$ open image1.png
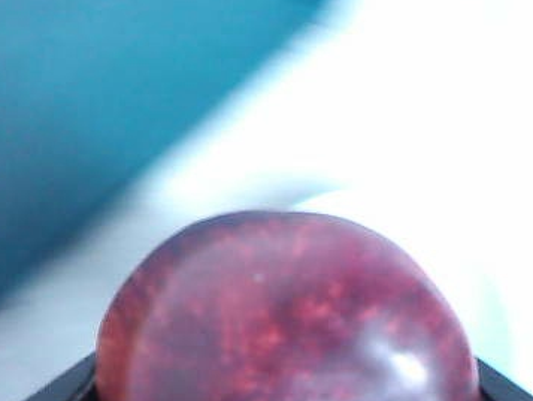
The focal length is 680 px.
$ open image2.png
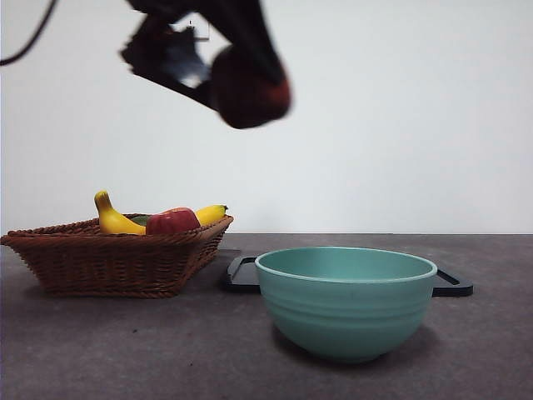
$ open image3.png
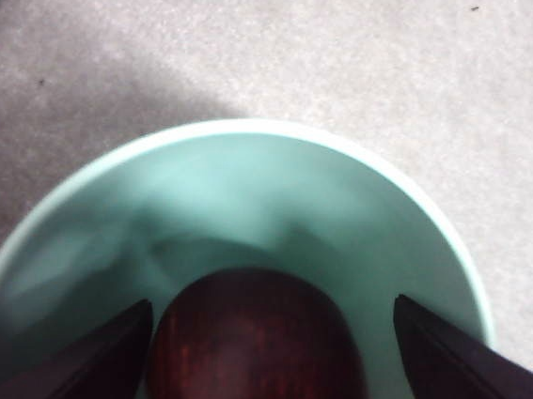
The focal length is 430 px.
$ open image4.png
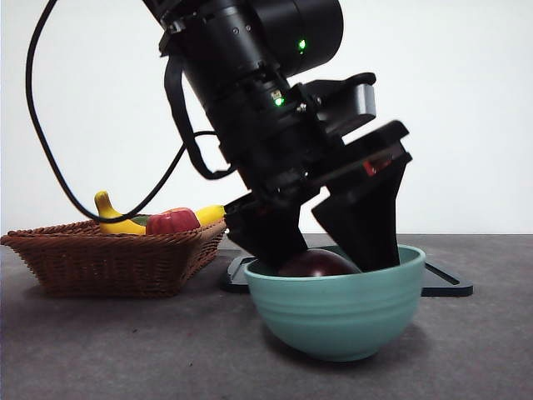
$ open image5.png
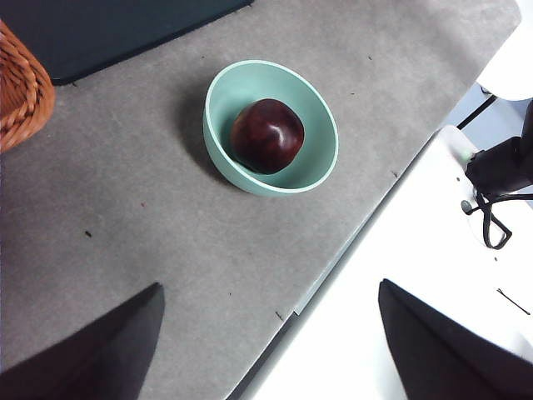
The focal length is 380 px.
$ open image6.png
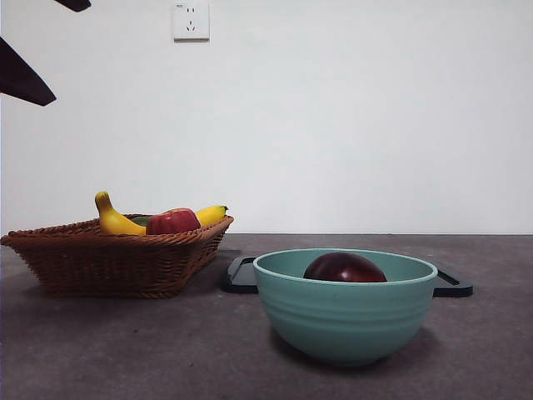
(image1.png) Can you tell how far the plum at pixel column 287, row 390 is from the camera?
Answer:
Around 84 millimetres.
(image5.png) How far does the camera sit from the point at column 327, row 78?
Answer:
Around 435 millimetres.
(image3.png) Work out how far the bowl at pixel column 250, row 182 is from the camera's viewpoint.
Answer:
Around 133 millimetres.
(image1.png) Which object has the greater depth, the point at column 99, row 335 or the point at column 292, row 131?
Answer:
The point at column 292, row 131.
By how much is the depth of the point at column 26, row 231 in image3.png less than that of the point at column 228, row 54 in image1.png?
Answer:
262 millimetres.
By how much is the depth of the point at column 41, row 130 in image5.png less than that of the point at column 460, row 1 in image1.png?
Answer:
120 millimetres.
